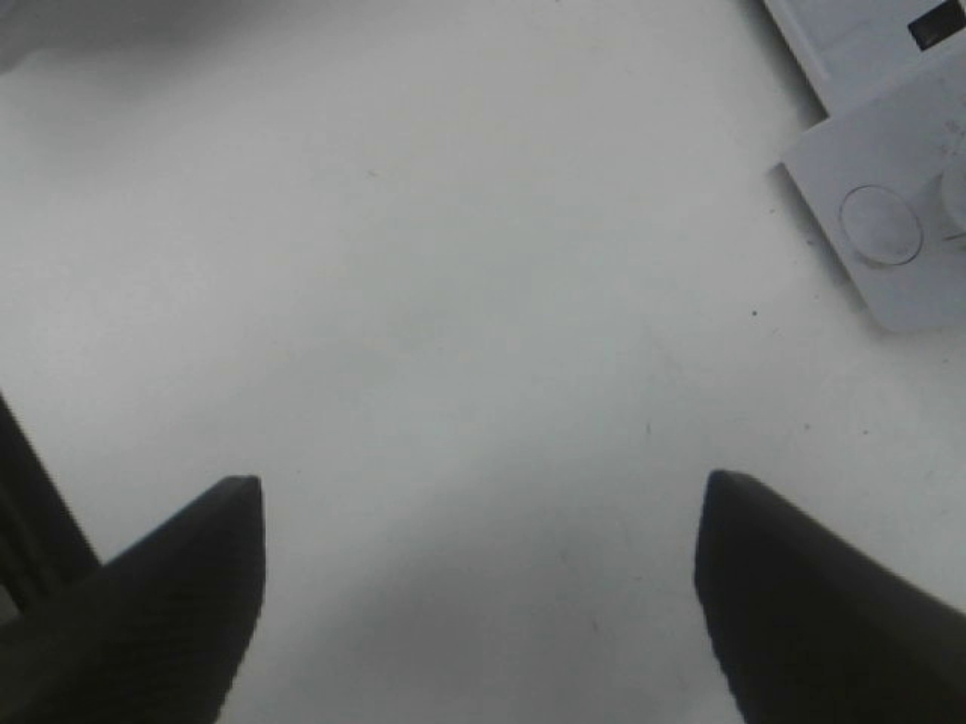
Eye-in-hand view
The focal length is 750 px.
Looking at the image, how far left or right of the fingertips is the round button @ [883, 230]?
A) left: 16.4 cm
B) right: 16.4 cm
B)
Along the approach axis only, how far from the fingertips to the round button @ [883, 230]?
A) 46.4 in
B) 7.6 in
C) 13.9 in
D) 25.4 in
B)
